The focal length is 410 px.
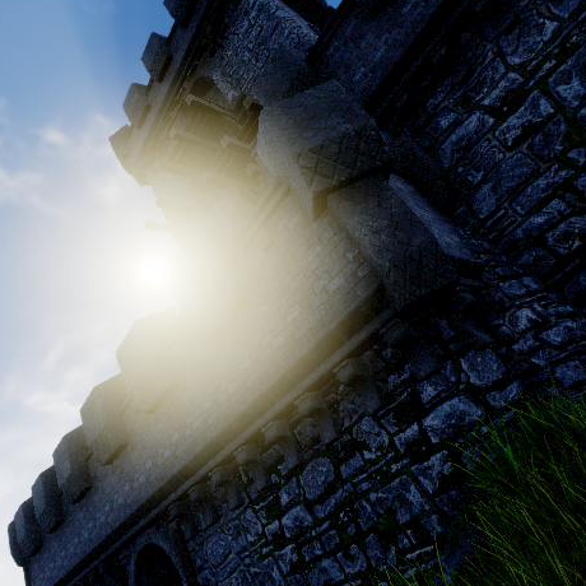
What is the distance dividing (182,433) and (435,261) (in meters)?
6.39

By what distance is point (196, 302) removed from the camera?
773 centimetres

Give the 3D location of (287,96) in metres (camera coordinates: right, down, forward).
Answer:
(-0.17, -4.85, 10.29)

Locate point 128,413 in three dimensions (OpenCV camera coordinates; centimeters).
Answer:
(-441, 321, 1048)

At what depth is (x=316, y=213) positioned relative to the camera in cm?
633

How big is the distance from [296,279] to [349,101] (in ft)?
9.40

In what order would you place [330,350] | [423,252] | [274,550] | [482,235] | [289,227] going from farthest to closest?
[482,235]
[274,550]
[289,227]
[330,350]
[423,252]

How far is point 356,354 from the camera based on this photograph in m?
6.18

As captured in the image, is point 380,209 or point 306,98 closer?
point 380,209

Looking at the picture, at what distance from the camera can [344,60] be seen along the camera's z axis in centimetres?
976

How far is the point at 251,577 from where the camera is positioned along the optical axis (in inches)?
305

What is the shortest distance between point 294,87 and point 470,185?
192 inches

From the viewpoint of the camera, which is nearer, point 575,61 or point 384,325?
point 384,325

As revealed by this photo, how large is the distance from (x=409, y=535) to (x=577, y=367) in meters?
3.34

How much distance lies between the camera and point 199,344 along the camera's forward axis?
844 centimetres

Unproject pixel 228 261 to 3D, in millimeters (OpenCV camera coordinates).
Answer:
(-1253, -590, 7787)

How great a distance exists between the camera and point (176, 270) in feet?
26.9

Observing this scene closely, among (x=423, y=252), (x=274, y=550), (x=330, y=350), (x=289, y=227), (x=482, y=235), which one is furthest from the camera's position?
(x=482, y=235)

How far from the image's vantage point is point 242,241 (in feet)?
25.0

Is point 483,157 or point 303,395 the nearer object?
point 303,395

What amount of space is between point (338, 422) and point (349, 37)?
8545 mm

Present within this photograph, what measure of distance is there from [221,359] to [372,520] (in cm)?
383

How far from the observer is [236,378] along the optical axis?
24.9 feet
